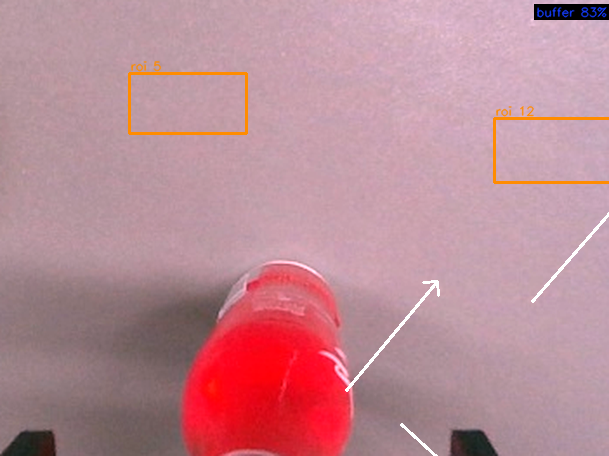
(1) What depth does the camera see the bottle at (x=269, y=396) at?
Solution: 16.3 cm
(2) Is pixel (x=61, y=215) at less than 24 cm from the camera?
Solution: No
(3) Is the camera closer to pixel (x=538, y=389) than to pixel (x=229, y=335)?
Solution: No
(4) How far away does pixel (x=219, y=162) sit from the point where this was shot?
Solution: 29.4 cm
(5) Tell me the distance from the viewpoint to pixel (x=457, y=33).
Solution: 29.0 cm
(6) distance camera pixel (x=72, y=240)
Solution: 29.7 cm
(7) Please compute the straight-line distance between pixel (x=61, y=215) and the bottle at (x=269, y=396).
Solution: 17.3 cm
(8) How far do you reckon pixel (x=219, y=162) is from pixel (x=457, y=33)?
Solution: 11.8 cm
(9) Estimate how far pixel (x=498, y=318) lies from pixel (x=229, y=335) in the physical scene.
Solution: 16.0 cm
